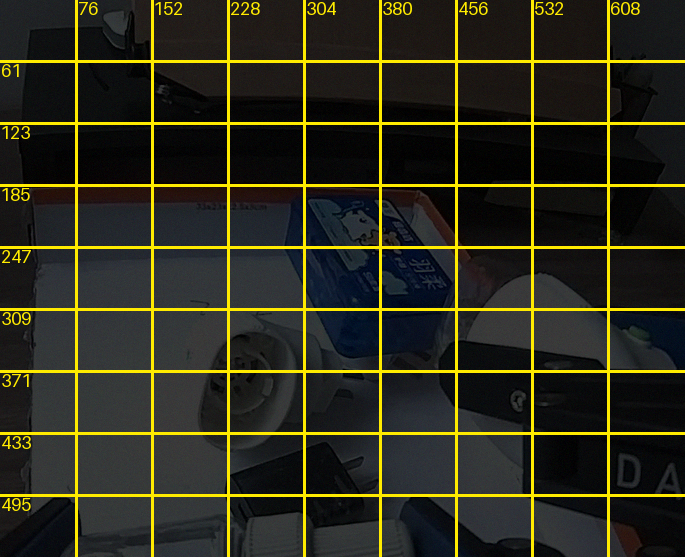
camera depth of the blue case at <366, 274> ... 29.4 cm
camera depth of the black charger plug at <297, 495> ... 24.0 cm
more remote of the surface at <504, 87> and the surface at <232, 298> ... The surface at <504, 87>
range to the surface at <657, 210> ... 62.4 cm
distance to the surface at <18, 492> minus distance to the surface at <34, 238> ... -9.8 cm
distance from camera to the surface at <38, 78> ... 36.7 cm
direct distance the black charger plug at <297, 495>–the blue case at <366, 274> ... 10.5 cm
